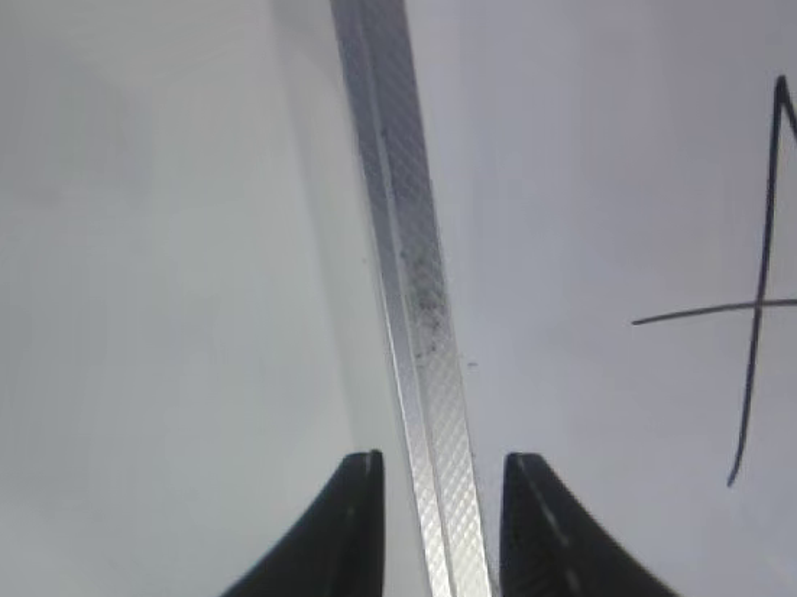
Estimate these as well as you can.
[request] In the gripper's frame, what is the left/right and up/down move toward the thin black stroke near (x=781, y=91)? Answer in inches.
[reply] You'd move 3.4 in to the right and 2.5 in up.
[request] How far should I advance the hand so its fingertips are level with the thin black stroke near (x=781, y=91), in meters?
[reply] About 0.092 m, forward only.
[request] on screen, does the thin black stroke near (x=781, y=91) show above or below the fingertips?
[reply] The thin black stroke near (x=781, y=91) appears above the fingertips in the shot.
